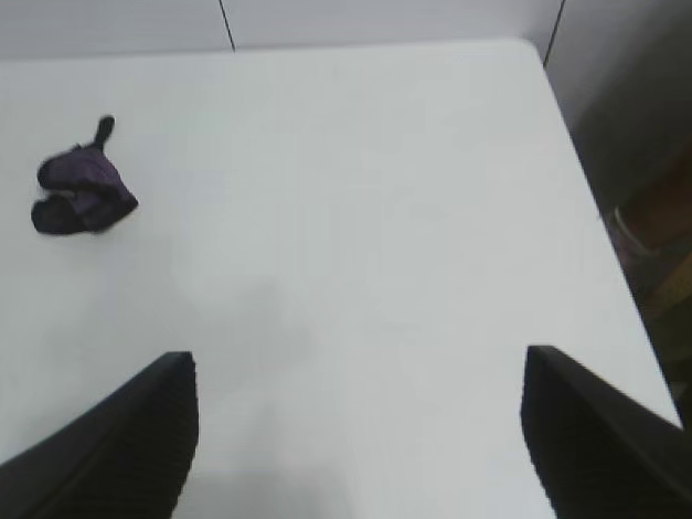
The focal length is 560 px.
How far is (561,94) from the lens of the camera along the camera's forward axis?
72.9 centimetres

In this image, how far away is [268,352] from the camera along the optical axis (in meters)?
0.438

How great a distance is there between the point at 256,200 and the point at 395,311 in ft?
0.595

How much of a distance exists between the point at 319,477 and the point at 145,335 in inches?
7.11

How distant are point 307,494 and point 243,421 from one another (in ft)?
0.225

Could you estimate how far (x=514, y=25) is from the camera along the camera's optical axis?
0.647 metres

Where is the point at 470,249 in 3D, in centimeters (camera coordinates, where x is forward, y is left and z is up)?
(49.3, -10.9, 0.9)

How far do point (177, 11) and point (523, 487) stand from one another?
587 millimetres

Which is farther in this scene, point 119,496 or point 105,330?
point 105,330

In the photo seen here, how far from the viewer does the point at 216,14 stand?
0.638 meters

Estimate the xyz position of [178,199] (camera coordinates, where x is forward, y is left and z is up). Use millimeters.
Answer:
(546, 162, 58)

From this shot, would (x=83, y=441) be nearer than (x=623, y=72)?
Yes

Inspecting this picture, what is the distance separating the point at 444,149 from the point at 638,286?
2.477ft

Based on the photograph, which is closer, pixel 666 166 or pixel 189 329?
pixel 189 329

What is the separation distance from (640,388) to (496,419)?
0.107 metres

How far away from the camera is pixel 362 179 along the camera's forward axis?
1.810 ft

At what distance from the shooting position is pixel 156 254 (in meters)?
0.505

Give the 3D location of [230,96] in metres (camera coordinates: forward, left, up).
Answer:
(0.645, 0.132, 0.186)

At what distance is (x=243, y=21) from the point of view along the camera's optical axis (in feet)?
2.109

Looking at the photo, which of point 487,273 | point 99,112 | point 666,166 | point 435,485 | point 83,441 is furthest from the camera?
point 666,166

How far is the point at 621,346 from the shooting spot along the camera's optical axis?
1.407 ft

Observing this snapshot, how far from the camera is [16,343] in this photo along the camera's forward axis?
45.3cm

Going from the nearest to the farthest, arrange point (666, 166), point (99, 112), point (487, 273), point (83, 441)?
1. point (83, 441)
2. point (487, 273)
3. point (99, 112)
4. point (666, 166)
